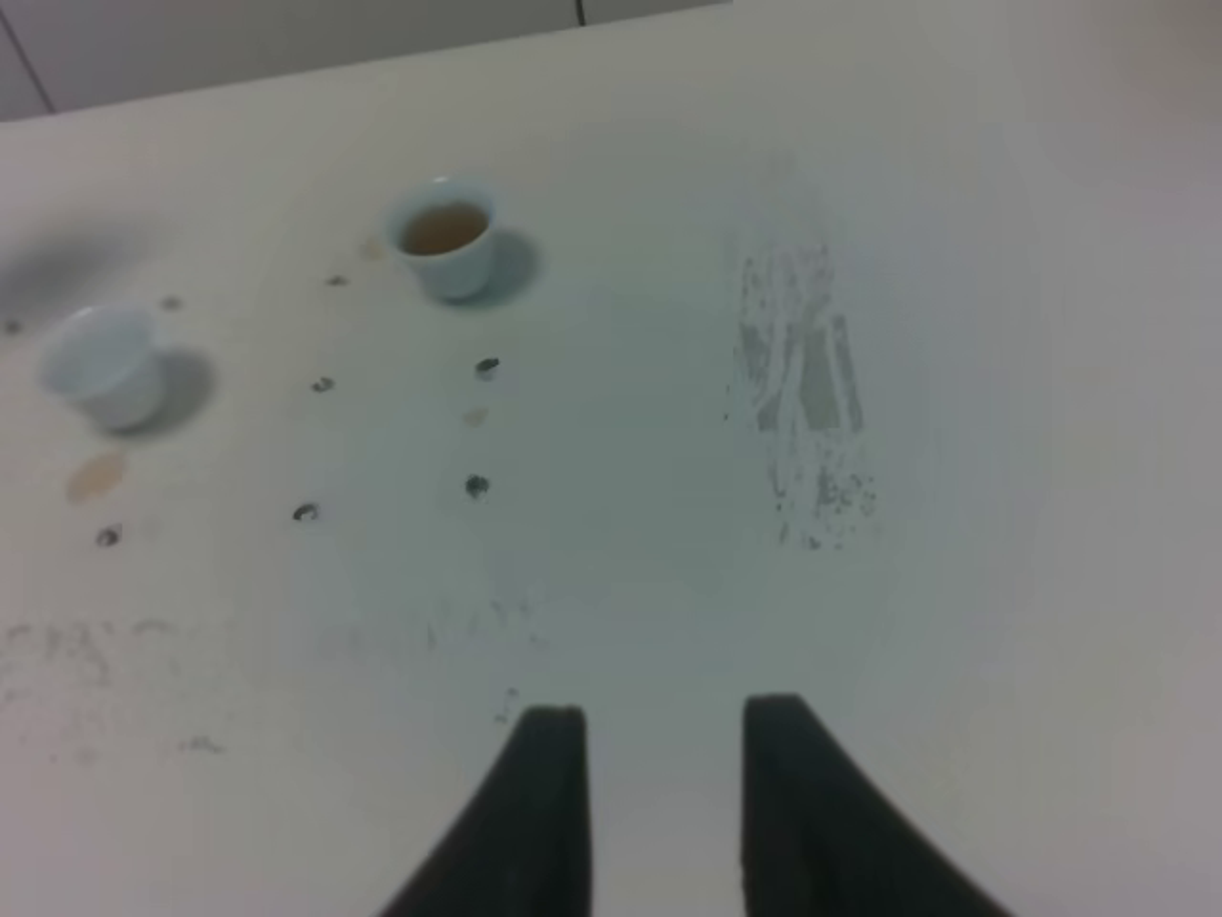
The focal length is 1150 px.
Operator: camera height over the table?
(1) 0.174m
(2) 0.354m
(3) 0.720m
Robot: 2
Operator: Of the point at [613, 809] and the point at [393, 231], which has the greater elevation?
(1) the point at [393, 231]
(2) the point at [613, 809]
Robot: 1
